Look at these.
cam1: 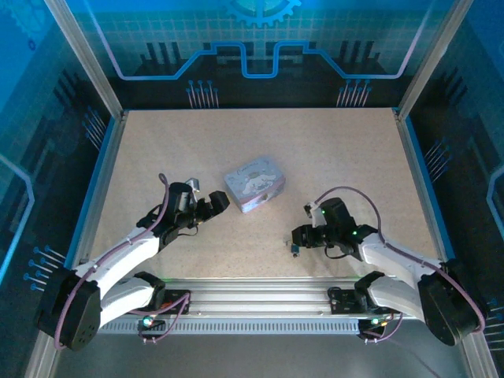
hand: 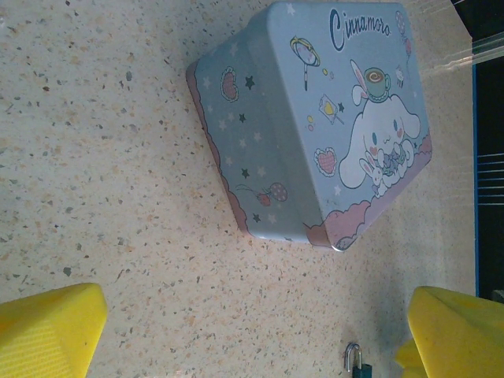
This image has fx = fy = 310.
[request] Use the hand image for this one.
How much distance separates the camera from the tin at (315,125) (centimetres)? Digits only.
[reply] 15.3
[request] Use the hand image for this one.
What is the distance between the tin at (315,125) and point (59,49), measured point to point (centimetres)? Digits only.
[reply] 12.9
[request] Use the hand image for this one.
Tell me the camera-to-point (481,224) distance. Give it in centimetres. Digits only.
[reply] 66.7
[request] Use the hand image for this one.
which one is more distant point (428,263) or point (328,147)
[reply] point (428,263)
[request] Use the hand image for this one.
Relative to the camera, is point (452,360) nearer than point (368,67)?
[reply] Yes.
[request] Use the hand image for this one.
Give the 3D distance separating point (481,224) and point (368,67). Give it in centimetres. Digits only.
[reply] 66.1
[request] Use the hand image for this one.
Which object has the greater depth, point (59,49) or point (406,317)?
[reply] point (406,317)
